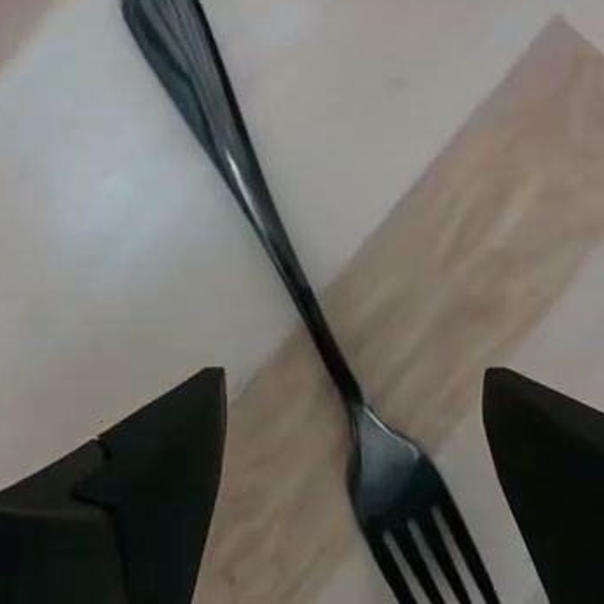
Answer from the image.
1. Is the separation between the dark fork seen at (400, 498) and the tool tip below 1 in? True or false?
false
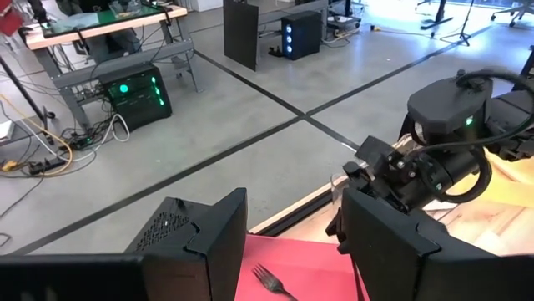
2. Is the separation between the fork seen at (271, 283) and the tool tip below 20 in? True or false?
true
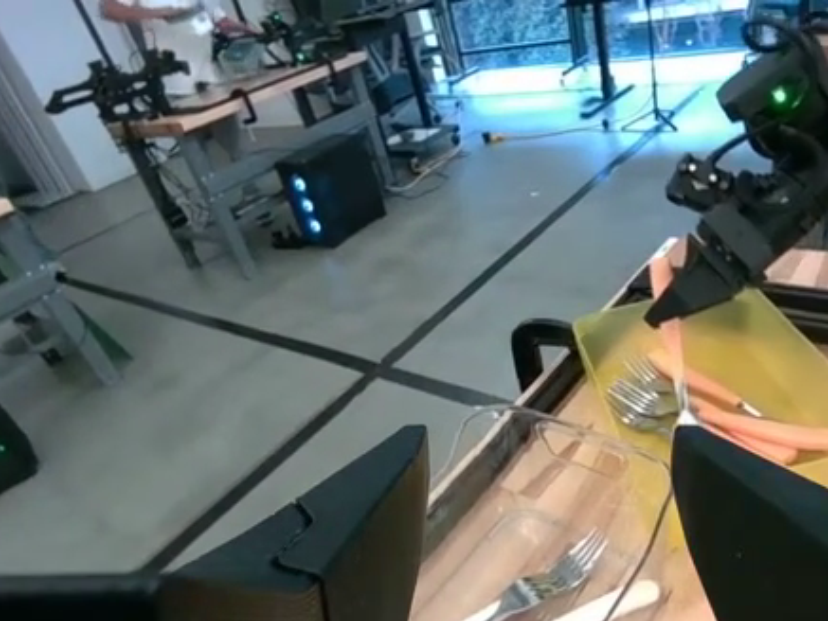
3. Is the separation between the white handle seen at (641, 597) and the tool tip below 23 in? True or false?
true
